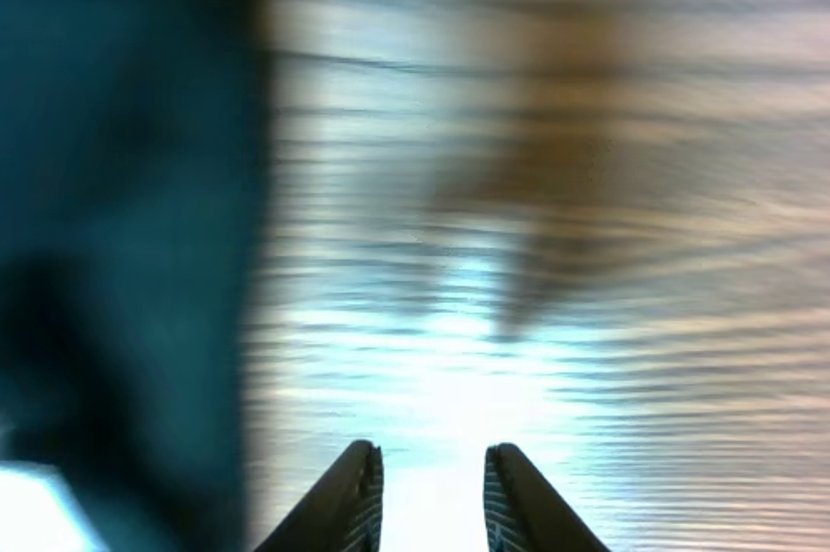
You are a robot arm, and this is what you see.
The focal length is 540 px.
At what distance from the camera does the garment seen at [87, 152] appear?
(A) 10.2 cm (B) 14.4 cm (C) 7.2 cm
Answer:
A
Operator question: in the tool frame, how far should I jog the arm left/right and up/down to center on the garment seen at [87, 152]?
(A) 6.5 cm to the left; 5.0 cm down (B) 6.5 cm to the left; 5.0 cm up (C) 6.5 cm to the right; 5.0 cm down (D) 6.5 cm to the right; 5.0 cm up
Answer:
B
